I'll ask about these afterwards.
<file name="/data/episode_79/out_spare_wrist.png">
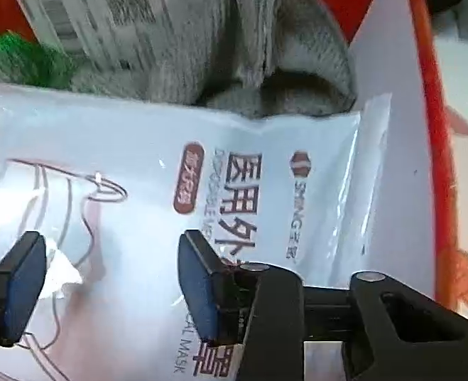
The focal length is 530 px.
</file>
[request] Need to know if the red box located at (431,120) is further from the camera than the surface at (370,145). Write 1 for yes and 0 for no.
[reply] 0
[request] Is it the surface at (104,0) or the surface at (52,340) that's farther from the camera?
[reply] the surface at (104,0)
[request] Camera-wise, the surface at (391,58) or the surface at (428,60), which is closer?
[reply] the surface at (428,60)
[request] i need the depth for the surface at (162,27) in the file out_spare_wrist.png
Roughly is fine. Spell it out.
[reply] twenty-seven centimetres
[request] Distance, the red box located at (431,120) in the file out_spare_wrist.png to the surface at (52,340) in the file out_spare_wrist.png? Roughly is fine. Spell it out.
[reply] sixteen centimetres
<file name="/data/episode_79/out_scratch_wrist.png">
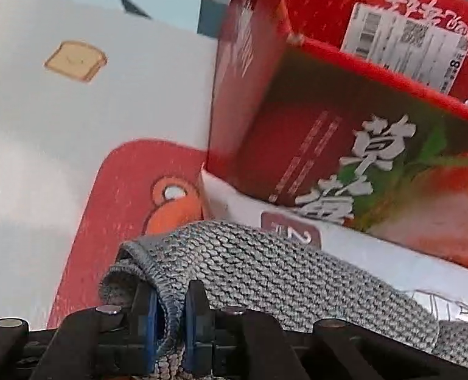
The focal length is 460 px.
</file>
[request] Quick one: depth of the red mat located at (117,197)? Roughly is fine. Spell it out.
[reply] twenty-six centimetres
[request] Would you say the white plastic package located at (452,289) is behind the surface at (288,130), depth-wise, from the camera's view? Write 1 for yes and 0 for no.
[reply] 1
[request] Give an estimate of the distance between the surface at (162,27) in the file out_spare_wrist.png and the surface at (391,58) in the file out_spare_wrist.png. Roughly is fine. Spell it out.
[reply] thirteen centimetres
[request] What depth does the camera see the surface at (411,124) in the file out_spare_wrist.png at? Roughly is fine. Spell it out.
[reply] eighteen centimetres
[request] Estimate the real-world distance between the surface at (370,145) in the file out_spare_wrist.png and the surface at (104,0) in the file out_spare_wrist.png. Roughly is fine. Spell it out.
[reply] sixteen centimetres
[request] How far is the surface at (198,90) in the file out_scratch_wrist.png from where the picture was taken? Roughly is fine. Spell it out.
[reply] thirty-four centimetres
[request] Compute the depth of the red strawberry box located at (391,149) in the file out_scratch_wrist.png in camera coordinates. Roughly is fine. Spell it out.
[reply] twenty-one centimetres
